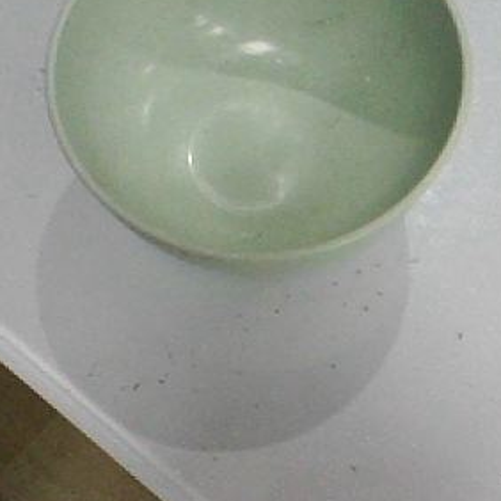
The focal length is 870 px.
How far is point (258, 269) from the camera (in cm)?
26.3
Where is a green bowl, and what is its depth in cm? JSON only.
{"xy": [256, 98], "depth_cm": 33.3}
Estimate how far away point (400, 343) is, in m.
0.318
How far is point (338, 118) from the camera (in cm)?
32.6
